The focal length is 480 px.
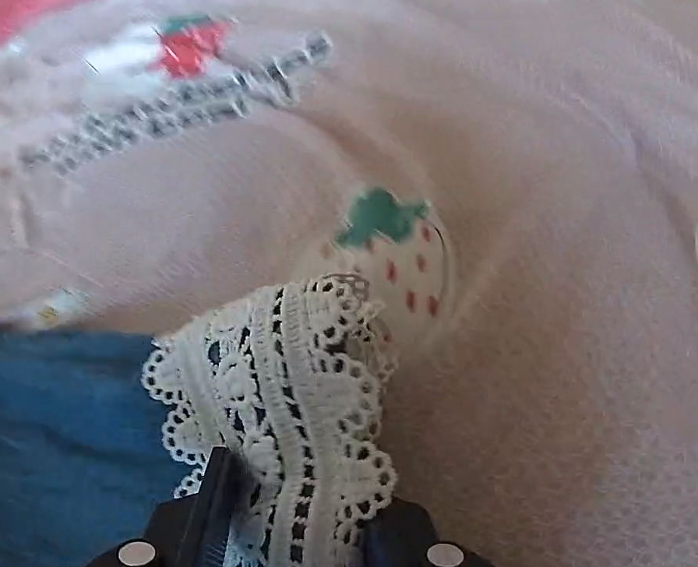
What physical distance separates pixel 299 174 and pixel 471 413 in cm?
12.8

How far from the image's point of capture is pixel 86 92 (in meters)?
0.339

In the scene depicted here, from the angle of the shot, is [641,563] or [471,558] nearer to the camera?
[471,558]

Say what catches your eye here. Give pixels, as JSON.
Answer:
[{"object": "white lace hem", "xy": [287, 456]}]

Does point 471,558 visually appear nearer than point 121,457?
Yes

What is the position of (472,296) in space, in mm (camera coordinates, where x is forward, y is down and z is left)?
(151, 3, -40)

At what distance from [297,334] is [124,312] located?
116mm

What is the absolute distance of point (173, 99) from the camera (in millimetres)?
288

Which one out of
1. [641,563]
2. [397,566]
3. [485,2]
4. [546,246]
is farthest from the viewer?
[485,2]

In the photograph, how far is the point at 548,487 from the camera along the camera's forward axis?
11.4cm

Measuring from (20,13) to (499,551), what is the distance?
856 mm

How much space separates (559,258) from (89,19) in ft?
1.912

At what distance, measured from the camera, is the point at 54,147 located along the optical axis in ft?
1.006

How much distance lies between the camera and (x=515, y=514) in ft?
0.370

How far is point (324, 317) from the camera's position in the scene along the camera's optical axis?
0.110 m

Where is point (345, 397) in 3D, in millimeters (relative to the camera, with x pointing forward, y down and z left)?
(102, 25, 1)

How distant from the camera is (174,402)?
115mm

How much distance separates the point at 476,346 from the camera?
14.2cm
